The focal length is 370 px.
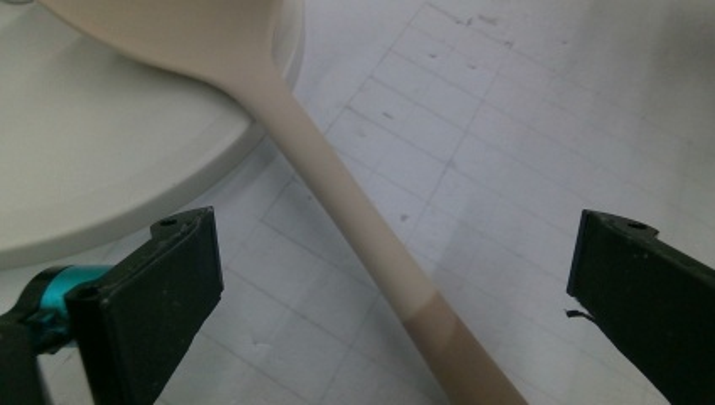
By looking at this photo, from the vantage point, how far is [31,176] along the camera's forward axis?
0.360ft

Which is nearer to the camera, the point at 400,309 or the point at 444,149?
the point at 400,309

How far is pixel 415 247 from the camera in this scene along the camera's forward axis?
0.432 feet

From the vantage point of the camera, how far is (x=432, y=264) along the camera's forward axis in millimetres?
130

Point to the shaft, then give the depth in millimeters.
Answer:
[363, 228], 127 millimeters

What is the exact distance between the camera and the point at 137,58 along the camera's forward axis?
12.5cm

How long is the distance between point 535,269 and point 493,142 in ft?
0.179

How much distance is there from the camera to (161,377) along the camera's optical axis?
6.6 cm

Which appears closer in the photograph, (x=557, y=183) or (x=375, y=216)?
(x=375, y=216)

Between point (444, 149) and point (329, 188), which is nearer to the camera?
point (329, 188)

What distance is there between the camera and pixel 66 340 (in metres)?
0.063

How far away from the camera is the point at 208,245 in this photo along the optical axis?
0.086m

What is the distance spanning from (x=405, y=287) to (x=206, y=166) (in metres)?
0.077

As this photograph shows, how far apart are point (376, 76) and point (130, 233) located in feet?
0.369

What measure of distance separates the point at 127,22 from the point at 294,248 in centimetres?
9.6

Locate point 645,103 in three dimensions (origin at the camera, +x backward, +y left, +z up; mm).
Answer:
(-178, -141, 48)

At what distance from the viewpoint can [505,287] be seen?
13.1 cm

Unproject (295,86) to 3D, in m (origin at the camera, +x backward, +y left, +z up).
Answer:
(-0.151, 0.026, 0.048)
